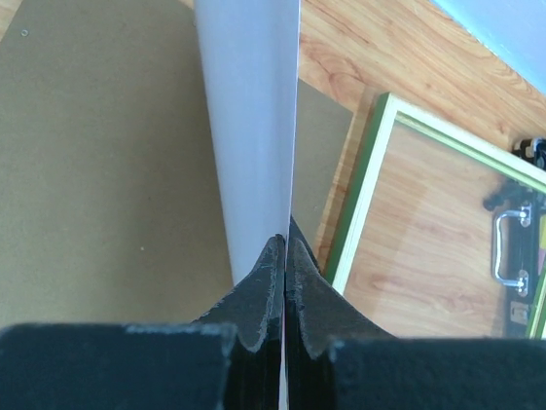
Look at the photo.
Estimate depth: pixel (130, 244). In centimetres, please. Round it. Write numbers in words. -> thirty-four centimetres
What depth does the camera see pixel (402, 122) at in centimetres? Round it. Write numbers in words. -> forty-six centimetres
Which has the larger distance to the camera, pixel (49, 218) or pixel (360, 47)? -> pixel (360, 47)
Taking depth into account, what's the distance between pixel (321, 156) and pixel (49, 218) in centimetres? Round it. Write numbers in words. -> twenty-five centimetres
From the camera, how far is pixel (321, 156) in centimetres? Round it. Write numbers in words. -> forty-three centimetres
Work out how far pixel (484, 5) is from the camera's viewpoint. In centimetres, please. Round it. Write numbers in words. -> forty-nine centimetres
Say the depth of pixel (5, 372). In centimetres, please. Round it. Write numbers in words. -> three centimetres
